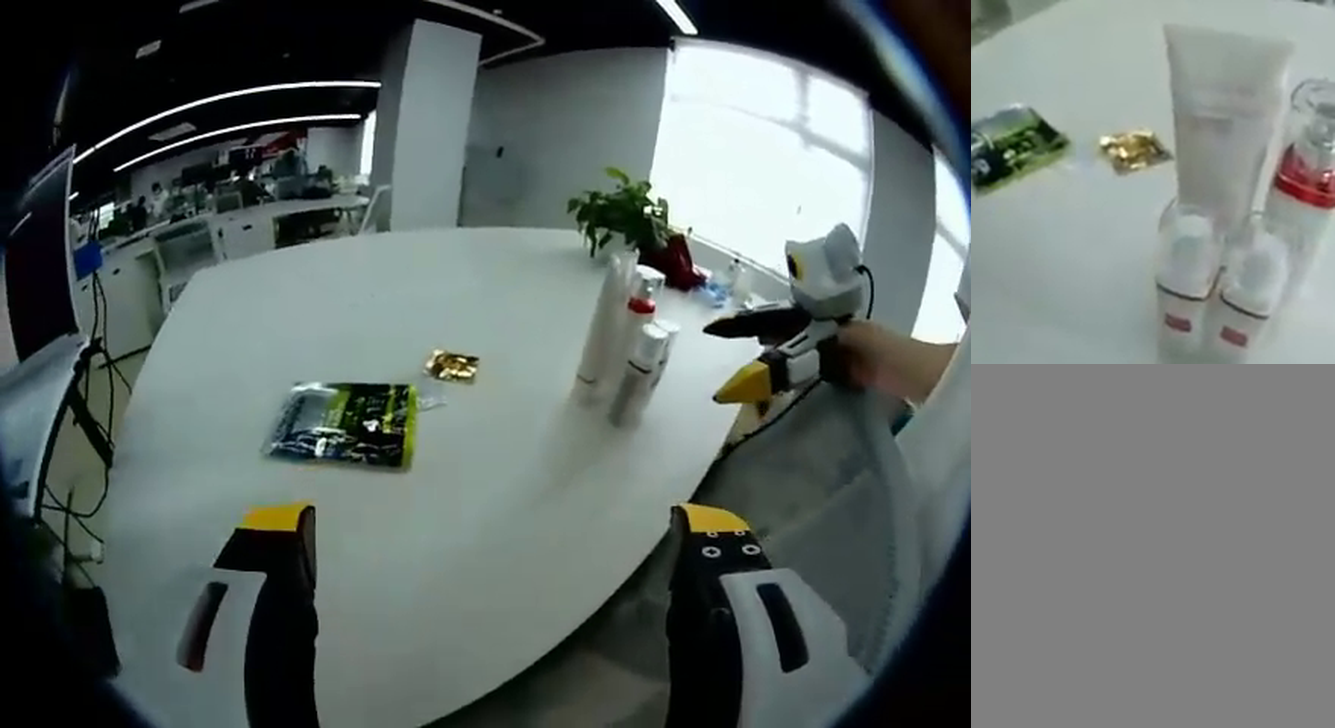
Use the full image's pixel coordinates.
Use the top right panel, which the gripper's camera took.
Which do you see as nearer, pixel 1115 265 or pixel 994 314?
pixel 994 314

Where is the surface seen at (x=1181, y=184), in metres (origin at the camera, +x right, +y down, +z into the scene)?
(0.017, 0.002, 0.216)

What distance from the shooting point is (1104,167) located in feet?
1.263

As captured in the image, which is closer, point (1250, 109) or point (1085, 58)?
point (1250, 109)

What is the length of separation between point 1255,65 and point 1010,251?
0.819ft

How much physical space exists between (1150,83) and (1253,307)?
1.382 ft

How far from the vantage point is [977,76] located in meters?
0.589

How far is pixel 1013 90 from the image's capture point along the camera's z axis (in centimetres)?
53.3

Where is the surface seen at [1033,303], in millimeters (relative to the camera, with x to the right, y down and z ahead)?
(-91, 94, 263)

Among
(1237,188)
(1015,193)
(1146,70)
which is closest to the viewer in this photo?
(1237,188)

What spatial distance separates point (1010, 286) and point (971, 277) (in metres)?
0.038

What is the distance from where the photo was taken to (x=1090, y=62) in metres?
0.598

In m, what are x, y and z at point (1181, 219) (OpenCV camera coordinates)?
(0.013, 0.017, 0.163)

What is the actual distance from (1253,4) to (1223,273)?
918 millimetres

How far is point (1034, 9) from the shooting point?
268.0 cm

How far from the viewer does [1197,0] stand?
3.008 ft

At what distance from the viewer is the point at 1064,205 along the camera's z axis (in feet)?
1.126

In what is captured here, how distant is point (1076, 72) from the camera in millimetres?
567

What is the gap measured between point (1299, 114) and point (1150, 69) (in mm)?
433

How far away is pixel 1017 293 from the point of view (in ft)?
0.886

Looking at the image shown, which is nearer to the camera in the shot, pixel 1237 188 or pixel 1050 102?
pixel 1237 188

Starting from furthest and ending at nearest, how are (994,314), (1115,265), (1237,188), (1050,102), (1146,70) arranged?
(1146,70), (1050,102), (1115,265), (994,314), (1237,188)

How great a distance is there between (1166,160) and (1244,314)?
240 millimetres
